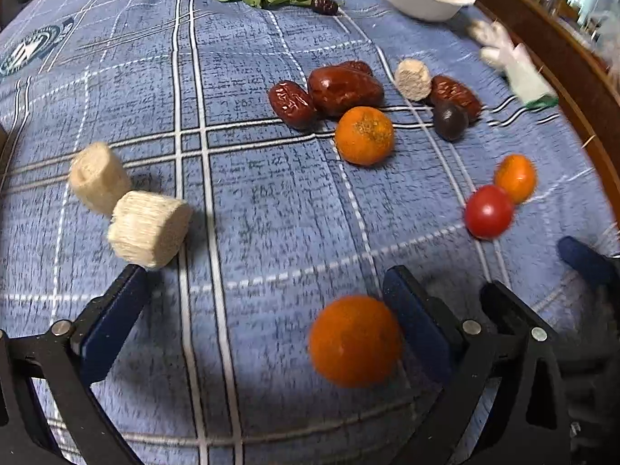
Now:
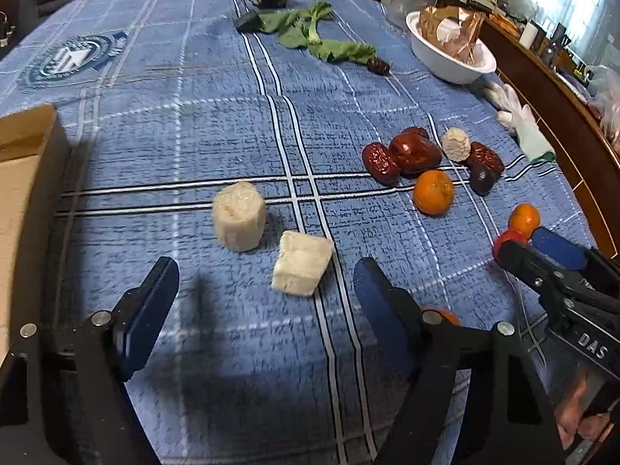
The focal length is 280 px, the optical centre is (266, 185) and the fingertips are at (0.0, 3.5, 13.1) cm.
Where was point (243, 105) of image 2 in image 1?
[144, 65]
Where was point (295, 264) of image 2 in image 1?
[124, 230]
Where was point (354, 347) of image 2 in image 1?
[218, 334]
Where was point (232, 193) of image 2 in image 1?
[85, 156]
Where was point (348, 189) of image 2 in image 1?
[247, 139]
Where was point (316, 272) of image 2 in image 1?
[145, 239]
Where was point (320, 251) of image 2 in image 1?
[155, 215]
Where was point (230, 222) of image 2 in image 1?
[77, 186]
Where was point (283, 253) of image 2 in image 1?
[116, 218]
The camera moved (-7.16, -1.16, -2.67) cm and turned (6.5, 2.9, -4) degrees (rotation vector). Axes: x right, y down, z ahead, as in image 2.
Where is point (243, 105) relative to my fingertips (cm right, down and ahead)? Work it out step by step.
In image 1: (144, 65)
Lens distortion: too large to triangulate
Estimated depth ~ 21.3 cm
Right of the camera ~ -1.9 cm
Down from the camera ~ -6.2 cm
From the fingertips = (right, down, depth) - fingertips = (-1.9, -6.2, 21.3) - (0.0, 3.5, 13.1) = (-1.9, -9.7, 8.2) cm
Would the fingertips close on that exact spot? no
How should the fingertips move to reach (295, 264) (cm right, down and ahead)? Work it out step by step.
In image 1: (124, 230)
Lens distortion: large, but it mostly cancels out here
With the camera's turn undone = (124, 230) rotated by (-6.5, -2.9, 4) degrees = (98, 254)
Disparity in x = 98 - 295 = -197 px
Pixels from centre = 98 - 266 = -168 px
Depth = (focal length * move right - pixels from centre * move ahead) / disparity = (280 * (-7.16) - (-168) * (-2.67)) / (-197) = (-2004.8 - 448.56) / (-197) = -2453.36 / (-197) = 12.5 cm
Right of the camera = (x - centre x) * depth / focal length = (295 - 266) * 12.5 / 280 = 1.3 cm
Down from the camera = (y - centre y) * depth / focal length = (264 - 185) * 12.5 / 280 = 3.5 cm
From the fingertips = (right, down, depth) - fingertips = (1.3, 3.5, 12.5) - (0.0, 3.5, 13.1) = (1.3, 0.0, -0.6) cm
Would the fingertips close on that exact spot? yes
